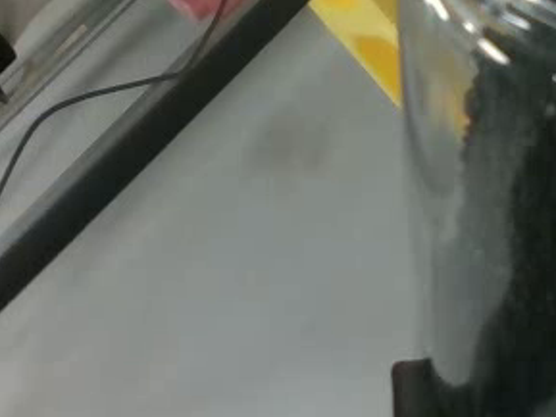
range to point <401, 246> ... 1.33 metres
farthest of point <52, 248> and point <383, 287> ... point <383, 287>
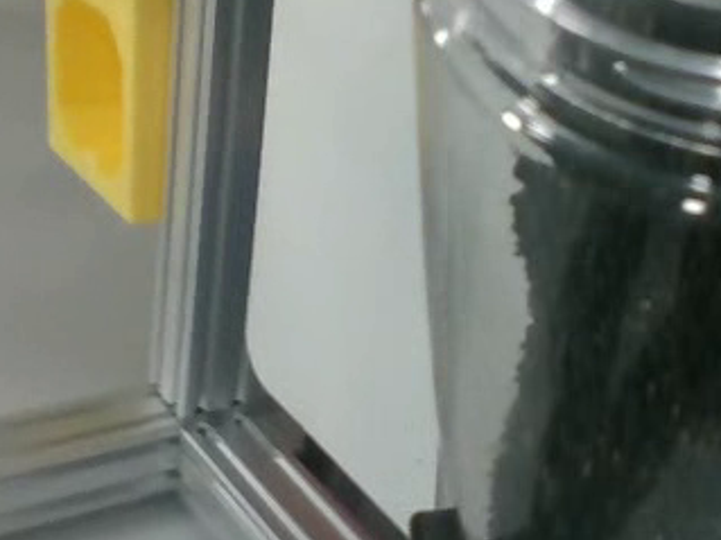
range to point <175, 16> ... 0.89 metres
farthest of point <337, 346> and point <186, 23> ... point <186, 23>
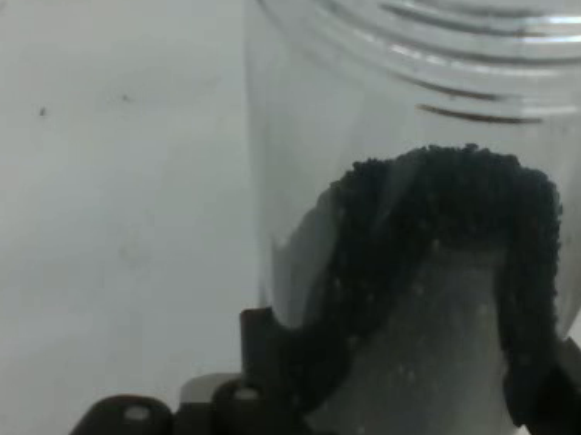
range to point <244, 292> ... 0.29 metres
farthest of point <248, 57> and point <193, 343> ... point <248, 57>
